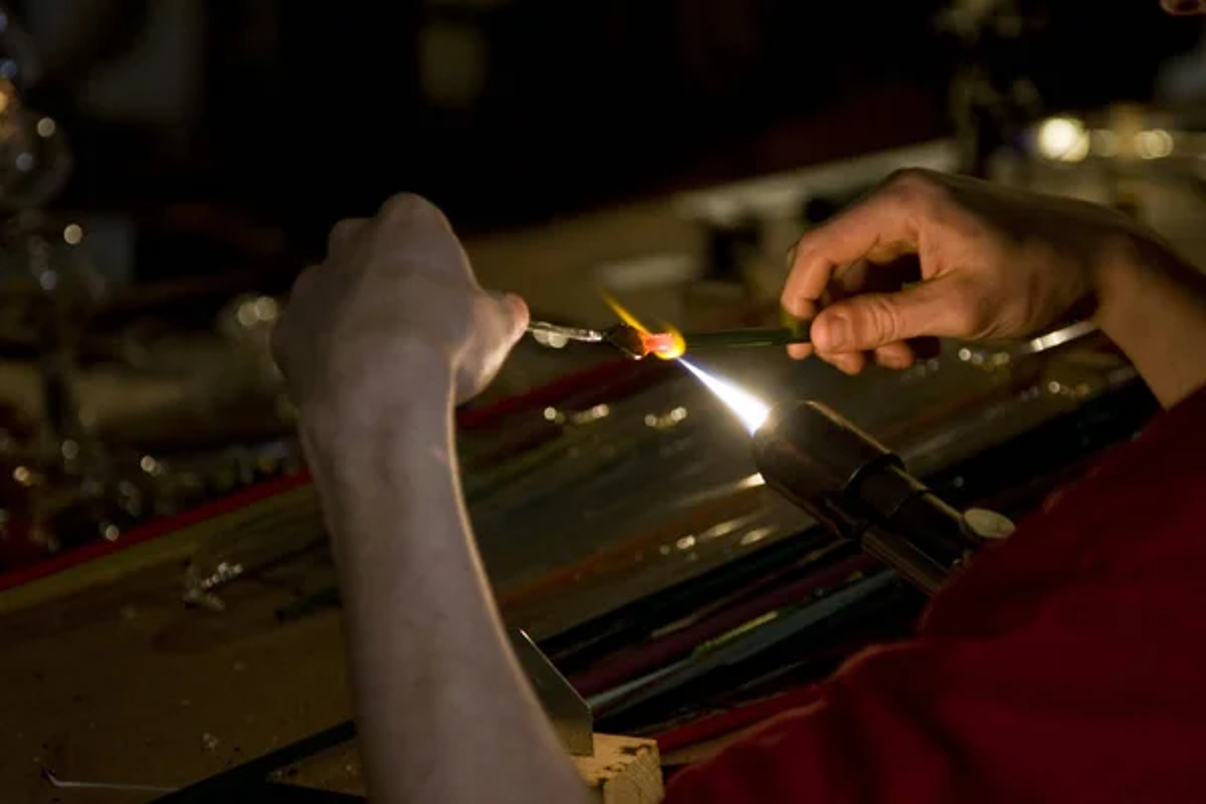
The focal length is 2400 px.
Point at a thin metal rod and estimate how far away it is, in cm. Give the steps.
Position in the image: (99, 784)
Edges: (43, 776), (177, 788)
Size in the image = sqrt((177 - 43)^2 + (788 - 776)^2) = 135 px
Real size ≈ 5.3 cm
Distance = focal length * real size / size in the image = 2400 * 5.3 / 135 = 94.2 cm
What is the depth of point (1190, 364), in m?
0.978
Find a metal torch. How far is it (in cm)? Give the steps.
Position in the image: (867, 493)
Edges: (758, 427), (967, 557)
Size in the image = sqrt((967 - 758)^2 + (557 - 427)^2) = 246 px
Real size ≈ 9.8 cm
Distance = focal length * real size / size in the image = 2400 * 9.8 / 246 = 95.6 cm
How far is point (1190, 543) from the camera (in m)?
0.751
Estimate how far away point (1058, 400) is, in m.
1.225
